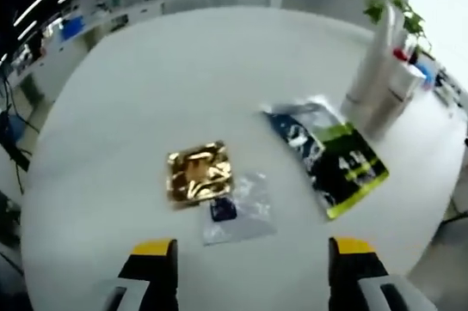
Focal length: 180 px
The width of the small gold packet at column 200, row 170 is 65 mm.
